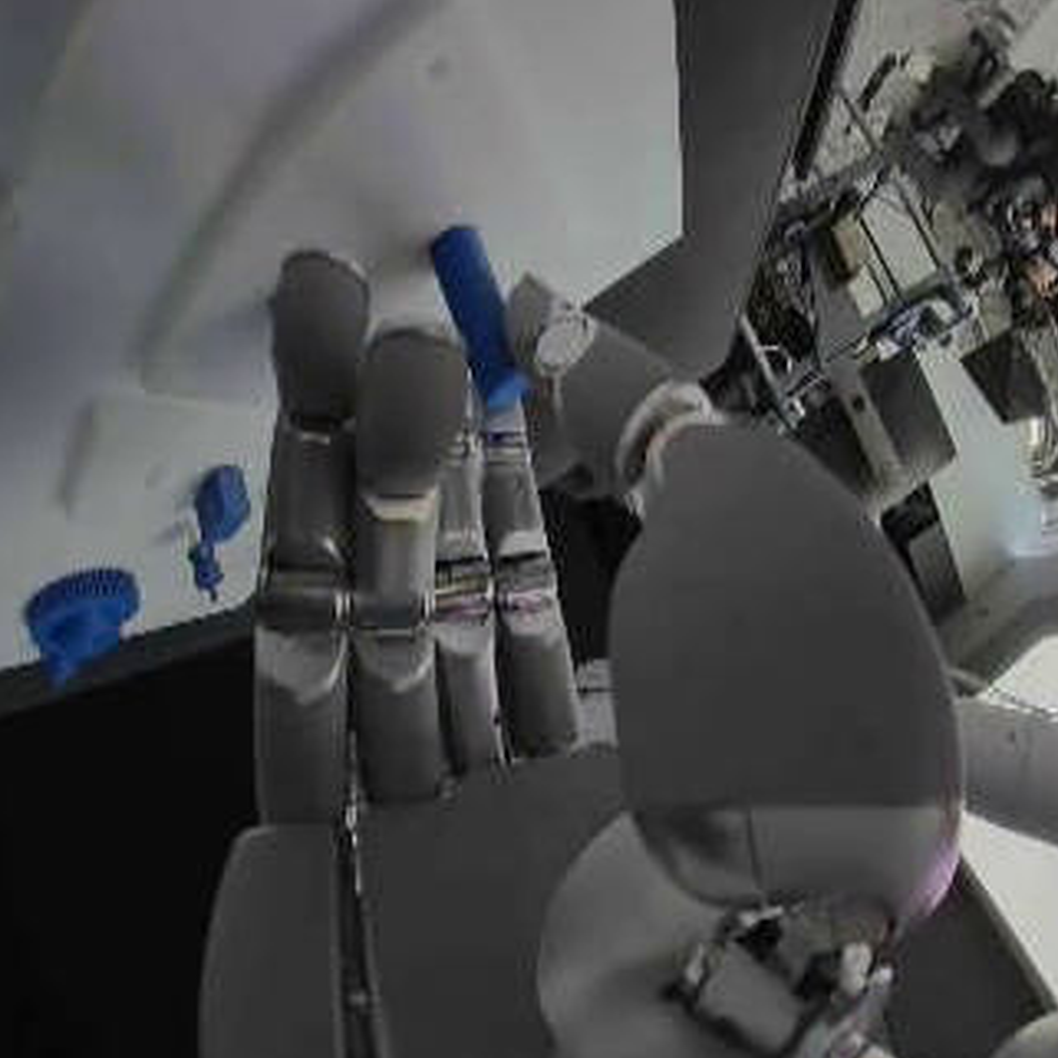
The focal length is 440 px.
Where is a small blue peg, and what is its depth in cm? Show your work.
Position in the image: (476, 318)
Edge pixels: (449, 228), (507, 403)
Apparent size = √((507 − 449)² + (403 − 228)²) = 184 px
Physical size ≈ 4.5 cm
Distance from the camera = focal length × physical size / apparent size = 440 × 4.5 / 184 = 10.8 cm
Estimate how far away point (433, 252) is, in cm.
11.7
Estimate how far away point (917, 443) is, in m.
1.046
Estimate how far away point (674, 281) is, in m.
0.262
